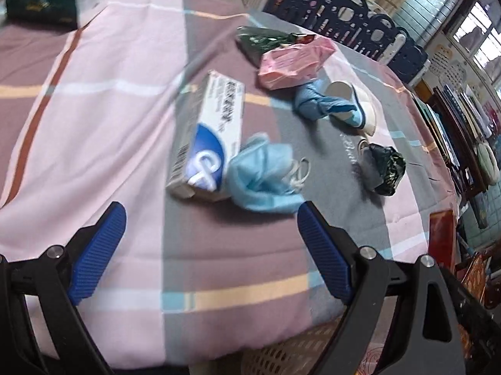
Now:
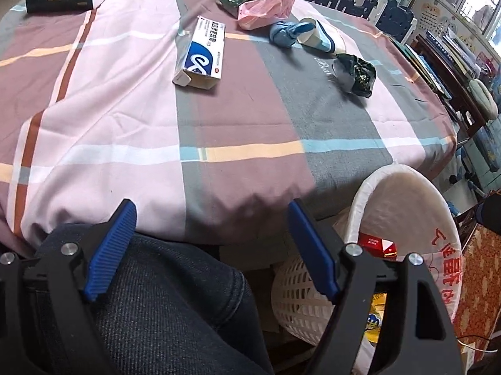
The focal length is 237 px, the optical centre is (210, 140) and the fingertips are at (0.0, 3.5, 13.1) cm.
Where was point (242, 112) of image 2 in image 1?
[246, 236]
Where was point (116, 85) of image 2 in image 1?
[83, 187]
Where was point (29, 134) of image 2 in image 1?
out of view
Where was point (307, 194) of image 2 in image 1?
[298, 334]
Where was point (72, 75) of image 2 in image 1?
[32, 147]
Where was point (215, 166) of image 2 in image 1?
[203, 316]
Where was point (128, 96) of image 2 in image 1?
[100, 207]
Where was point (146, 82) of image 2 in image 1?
[127, 186]
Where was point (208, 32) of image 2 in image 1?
[222, 104]
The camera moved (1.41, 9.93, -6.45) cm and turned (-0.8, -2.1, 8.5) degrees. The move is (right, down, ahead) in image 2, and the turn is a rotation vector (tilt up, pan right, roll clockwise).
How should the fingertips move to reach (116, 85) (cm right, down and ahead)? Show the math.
Same point in image 1: (83, 187)
Lens distortion: too large to triangulate
Depth ≈ 21.8 cm
Right of the camera ≈ -9.3 cm
Down from the camera ≈ -5.5 cm
From the fingertips = (right, down, depth) − fingertips = (-9.3, -5.5, 21.8) − (0.0, 3.5, 13.1) = (-9.3, -9.0, 8.7) cm
Is that point where the fingertips would close? no
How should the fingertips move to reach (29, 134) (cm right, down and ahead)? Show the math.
Same point in image 1: out of view, so can't triangulate
Depth ≈ 16.1 cm
Right of the camera ≈ -15.6 cm
Down from the camera ≈ -0.6 cm
From the fingertips = (right, down, depth) − fingertips = (-15.6, -0.6, 16.1) − (0.0, 3.5, 13.1) = (-15.6, -4.1, 3.0) cm
Is that point where the fingertips would close? no
